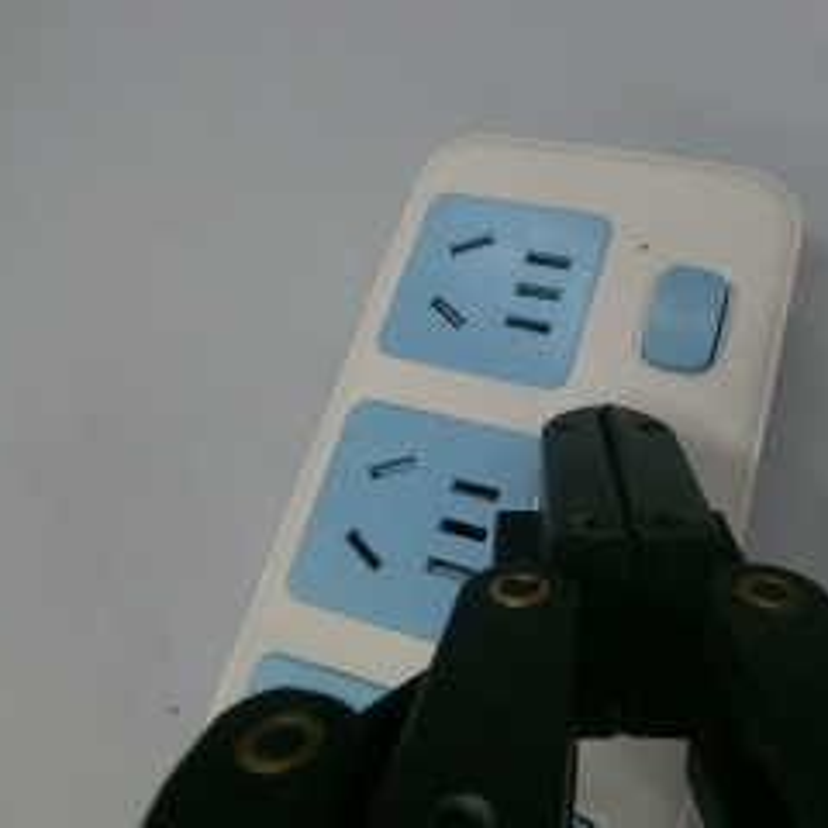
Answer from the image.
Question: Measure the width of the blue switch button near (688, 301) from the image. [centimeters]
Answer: Best guess: 1.1cm.

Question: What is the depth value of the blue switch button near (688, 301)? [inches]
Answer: I'd say 4.8in.

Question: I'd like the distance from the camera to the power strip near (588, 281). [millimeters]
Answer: 124mm.

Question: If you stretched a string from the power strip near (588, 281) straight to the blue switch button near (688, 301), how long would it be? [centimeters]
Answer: About 1.7cm, straight-line.

